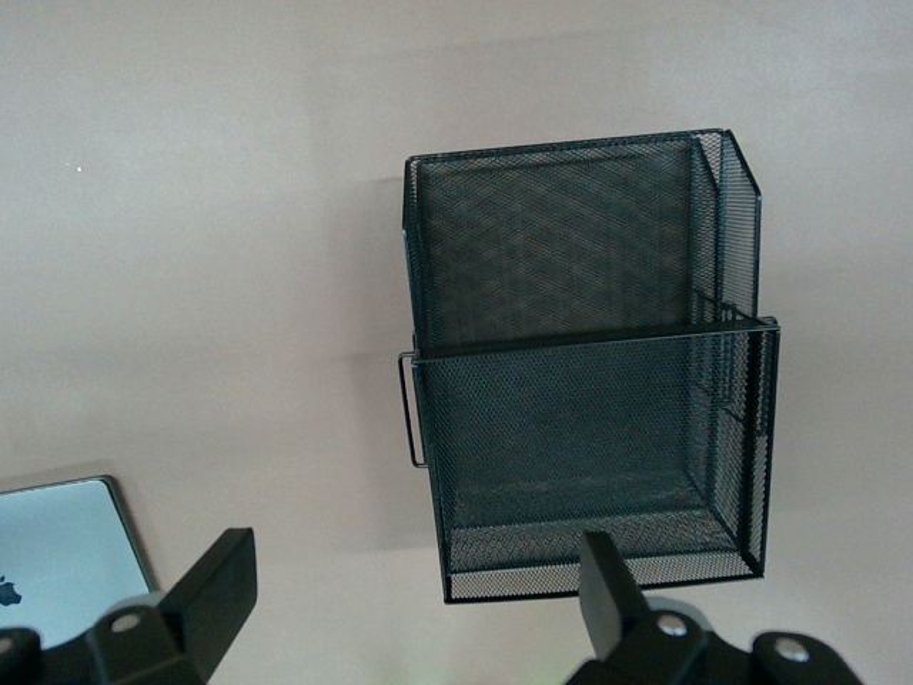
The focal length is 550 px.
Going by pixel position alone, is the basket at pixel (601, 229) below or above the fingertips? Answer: In the image, the basket at pixel (601, 229) is above the fingertips.
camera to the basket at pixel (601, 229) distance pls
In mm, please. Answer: I'd say 493 millimeters.
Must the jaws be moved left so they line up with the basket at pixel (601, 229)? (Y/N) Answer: N
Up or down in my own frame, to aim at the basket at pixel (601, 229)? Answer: Move up in the image.
